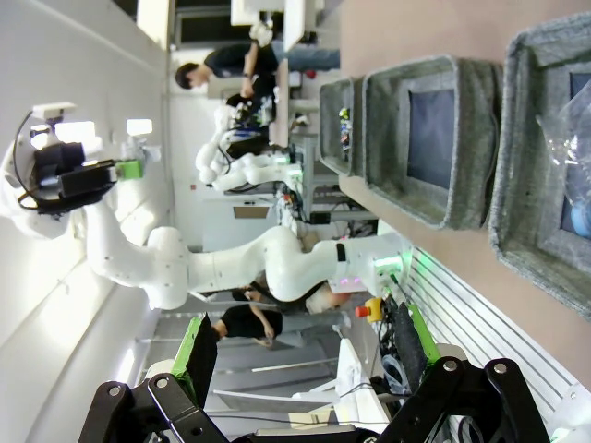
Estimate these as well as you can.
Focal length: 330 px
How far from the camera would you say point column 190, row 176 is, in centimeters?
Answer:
568.7 cm
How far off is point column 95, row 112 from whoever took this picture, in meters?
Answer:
2.771 m
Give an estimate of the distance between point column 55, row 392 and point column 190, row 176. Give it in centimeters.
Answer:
448.8 cm
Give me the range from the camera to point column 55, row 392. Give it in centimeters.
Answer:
169.7 cm
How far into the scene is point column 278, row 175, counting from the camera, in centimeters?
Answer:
247.3 cm
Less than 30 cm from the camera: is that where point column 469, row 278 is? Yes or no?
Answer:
no
